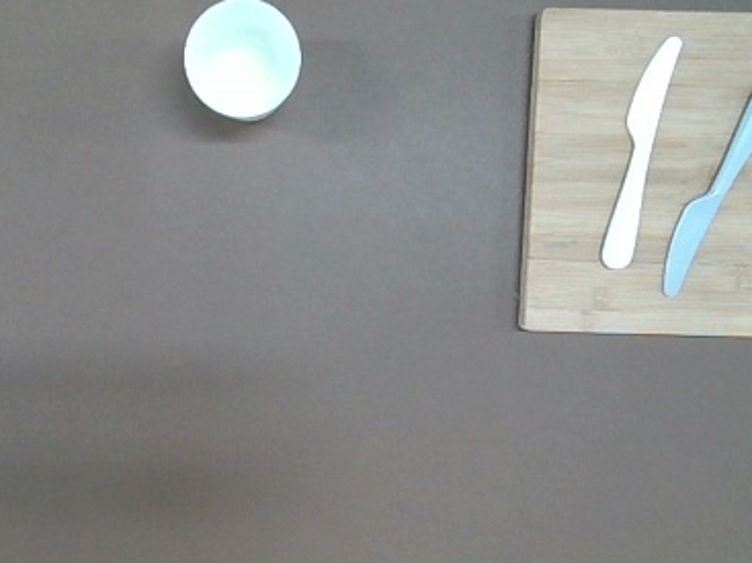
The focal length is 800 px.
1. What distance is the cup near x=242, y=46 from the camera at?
Around 52.9 cm.
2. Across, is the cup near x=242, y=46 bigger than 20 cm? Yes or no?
No
